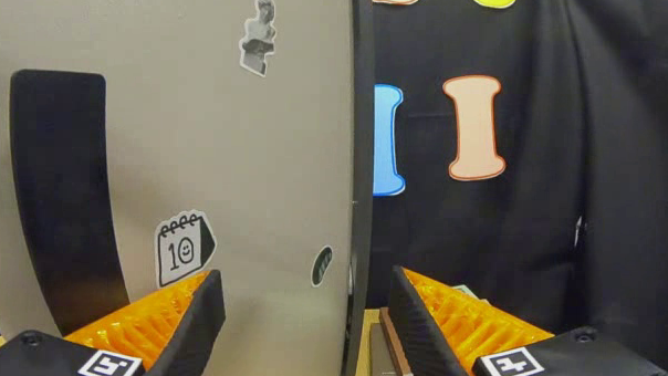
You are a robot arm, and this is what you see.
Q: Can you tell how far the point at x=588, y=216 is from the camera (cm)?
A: That's 25.4 centimeters.
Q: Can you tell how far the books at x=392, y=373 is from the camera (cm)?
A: That's 19.3 centimeters.
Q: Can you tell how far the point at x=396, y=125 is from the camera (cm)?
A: That's 26.3 centimeters.
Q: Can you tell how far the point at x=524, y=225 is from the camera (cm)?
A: That's 27.8 centimeters.
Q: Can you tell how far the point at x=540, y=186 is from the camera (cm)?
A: That's 26.8 centimeters.
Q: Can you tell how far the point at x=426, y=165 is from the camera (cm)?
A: That's 27.0 centimeters.
